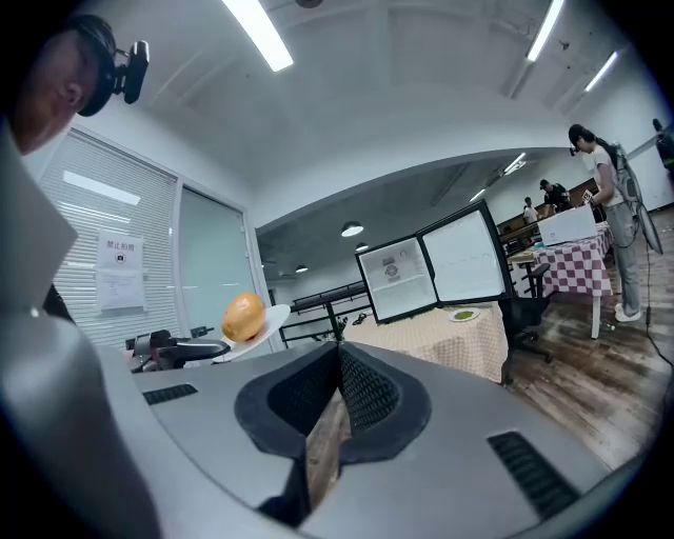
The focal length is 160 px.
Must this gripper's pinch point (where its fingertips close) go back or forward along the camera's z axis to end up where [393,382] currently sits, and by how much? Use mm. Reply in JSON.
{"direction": "back", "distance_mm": 50}

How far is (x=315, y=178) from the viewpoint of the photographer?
6.535ft

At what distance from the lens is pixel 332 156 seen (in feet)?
6.46

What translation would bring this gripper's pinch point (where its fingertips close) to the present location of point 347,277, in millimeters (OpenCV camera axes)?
(279, 317, 4779)

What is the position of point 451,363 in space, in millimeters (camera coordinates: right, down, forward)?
(474, 413, 524)

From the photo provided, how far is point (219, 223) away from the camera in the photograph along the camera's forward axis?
5.045 ft

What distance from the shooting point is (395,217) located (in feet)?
13.47

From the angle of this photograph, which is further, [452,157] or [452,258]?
[452,157]

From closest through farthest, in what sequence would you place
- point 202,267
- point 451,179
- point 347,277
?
1. point 202,267
2. point 451,179
3. point 347,277

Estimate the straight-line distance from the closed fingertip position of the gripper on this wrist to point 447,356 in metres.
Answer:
0.70

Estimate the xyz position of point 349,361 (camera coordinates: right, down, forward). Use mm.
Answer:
(7, 59, 88)

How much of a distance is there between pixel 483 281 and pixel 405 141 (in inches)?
84.09

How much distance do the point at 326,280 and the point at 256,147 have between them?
3.88 metres

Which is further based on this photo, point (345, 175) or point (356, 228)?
point (356, 228)

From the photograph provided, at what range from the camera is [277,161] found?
85.07 inches

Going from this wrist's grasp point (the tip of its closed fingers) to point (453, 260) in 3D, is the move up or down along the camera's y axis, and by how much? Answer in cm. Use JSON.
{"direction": "up", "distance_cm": 7.8}

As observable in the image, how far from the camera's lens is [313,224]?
151.01 inches

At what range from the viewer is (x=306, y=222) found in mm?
3725

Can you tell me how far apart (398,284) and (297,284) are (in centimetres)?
427.3

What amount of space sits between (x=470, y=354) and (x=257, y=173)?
3.15m

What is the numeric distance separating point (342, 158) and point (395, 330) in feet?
7.04

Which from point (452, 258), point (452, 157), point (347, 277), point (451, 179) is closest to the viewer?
point (452, 258)

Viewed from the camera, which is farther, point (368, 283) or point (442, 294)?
point (368, 283)

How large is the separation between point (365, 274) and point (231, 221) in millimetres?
1751

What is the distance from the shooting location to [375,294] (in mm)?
990

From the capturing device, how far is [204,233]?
1327 mm

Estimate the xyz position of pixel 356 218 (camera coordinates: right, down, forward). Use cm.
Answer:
(45.8, -117.6, 388.6)
